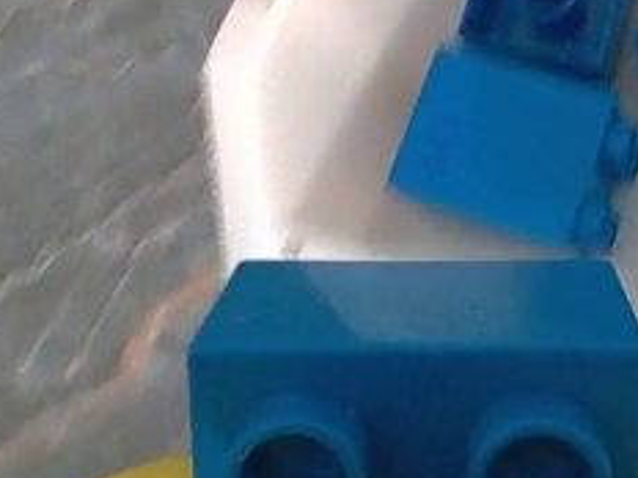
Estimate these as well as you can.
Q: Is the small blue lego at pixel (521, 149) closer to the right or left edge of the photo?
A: right
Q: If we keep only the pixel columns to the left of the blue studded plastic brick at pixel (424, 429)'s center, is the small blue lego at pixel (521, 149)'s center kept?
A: no
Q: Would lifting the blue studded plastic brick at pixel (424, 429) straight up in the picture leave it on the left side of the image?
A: no
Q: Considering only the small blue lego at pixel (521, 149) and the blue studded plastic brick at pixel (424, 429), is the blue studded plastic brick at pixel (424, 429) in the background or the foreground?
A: the foreground
